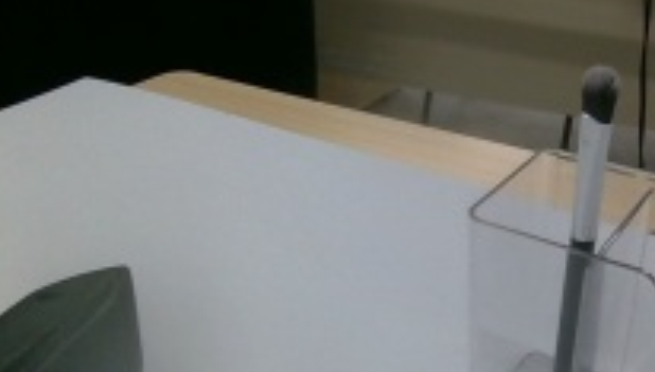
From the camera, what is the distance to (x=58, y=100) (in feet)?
2.142

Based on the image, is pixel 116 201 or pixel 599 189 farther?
pixel 116 201

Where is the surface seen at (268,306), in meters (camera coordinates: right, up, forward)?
(-0.029, -0.062, 0.353)

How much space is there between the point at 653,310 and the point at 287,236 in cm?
25.2

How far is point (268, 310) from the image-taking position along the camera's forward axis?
352 mm

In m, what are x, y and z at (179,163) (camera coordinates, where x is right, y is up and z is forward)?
(-0.103, 0.015, 0.511)

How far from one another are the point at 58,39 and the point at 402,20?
0.878 meters

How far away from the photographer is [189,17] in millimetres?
1293

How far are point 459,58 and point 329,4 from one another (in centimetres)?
39.5

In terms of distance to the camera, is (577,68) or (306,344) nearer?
(306,344)

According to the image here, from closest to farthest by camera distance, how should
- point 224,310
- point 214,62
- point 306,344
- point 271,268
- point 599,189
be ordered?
1. point 599,189
2. point 306,344
3. point 224,310
4. point 271,268
5. point 214,62

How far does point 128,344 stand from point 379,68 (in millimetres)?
1801

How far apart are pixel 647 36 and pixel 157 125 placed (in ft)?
3.756

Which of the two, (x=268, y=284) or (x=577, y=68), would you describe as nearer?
(x=268, y=284)

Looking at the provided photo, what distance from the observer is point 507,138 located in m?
2.007

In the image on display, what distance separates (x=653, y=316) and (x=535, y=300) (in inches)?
1.49

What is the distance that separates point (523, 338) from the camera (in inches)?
8.91

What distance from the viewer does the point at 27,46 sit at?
1.090 meters

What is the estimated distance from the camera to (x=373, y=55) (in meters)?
1.842

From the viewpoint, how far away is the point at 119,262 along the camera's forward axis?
40.3 centimetres

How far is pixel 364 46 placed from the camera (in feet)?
6.060

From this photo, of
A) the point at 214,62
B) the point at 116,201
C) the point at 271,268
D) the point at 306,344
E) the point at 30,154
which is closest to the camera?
the point at 306,344

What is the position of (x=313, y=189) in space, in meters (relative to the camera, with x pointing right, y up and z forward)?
(-0.008, -0.003, 0.461)
